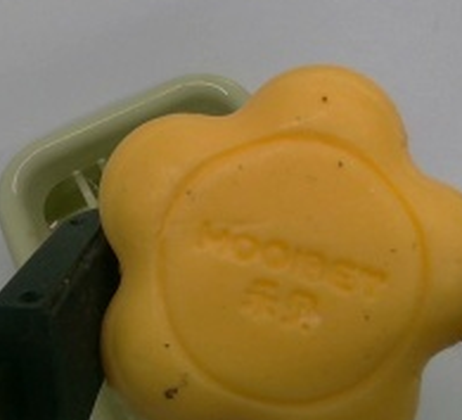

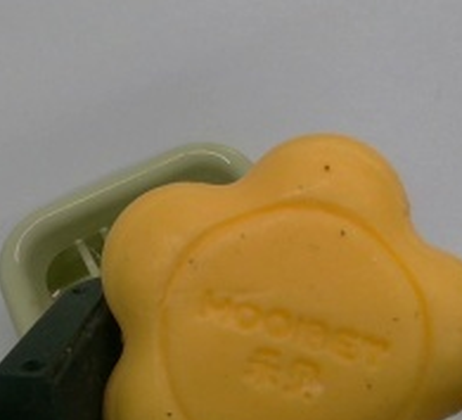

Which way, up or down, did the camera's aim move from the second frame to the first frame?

Down

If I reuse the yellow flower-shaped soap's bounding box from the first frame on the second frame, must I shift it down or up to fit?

Down

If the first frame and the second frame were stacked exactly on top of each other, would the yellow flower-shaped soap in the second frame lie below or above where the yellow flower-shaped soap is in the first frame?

Below

